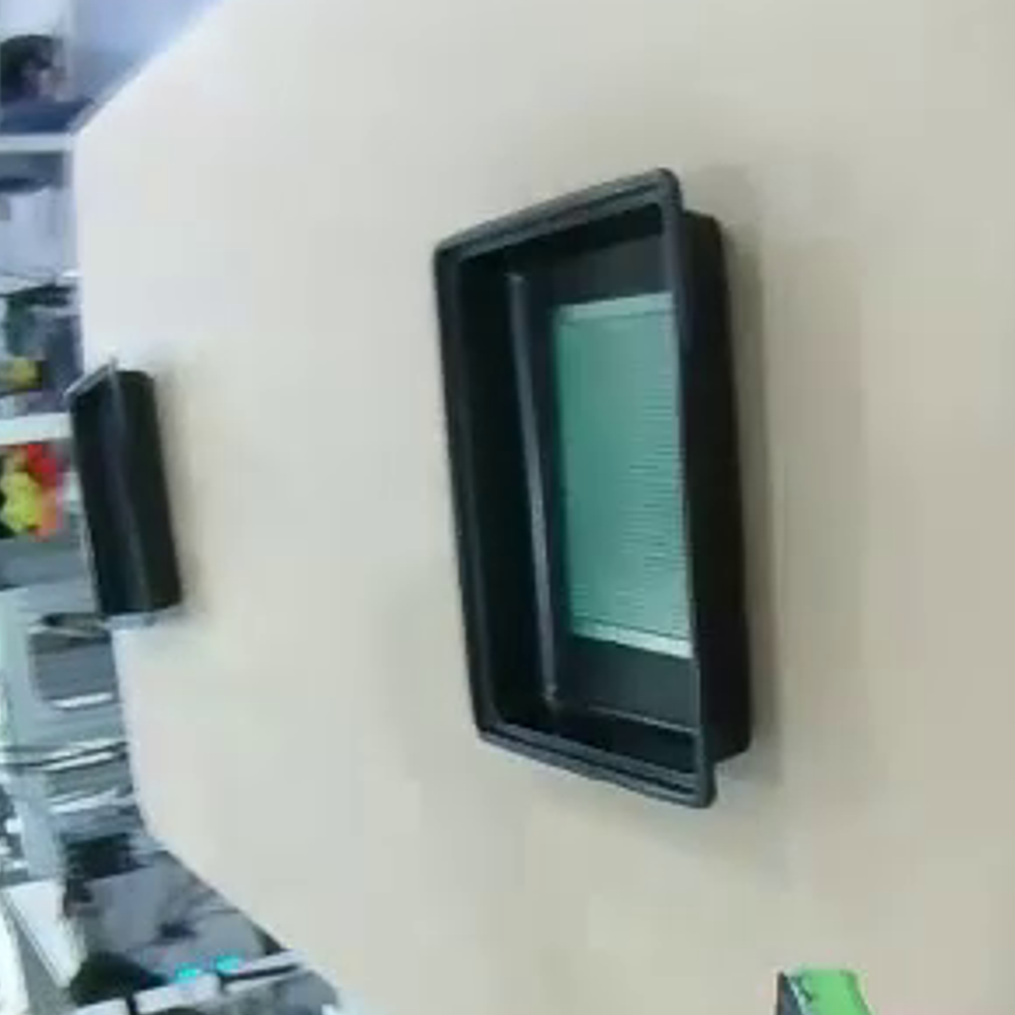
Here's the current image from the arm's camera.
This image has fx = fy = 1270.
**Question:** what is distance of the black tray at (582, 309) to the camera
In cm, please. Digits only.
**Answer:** 43.2

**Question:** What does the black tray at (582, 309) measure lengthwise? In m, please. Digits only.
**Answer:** 0.193

